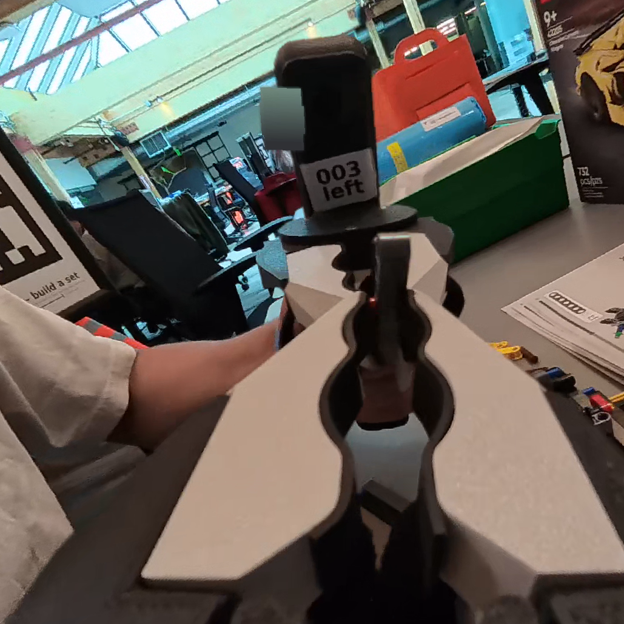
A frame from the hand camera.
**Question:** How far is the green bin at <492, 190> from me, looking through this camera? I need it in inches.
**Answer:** 22.0 inches

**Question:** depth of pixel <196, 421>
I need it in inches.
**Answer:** 3.6 inches

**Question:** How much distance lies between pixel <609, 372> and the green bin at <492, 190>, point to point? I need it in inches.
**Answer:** 13.0 inches

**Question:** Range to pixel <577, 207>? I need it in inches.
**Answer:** 22.0 inches

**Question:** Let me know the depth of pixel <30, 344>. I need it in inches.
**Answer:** 16.5 inches

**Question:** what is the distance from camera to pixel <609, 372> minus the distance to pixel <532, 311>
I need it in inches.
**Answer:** -4.5 inches

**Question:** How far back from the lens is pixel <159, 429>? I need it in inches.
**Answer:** 17.8 inches

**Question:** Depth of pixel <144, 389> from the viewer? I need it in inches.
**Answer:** 18.0 inches

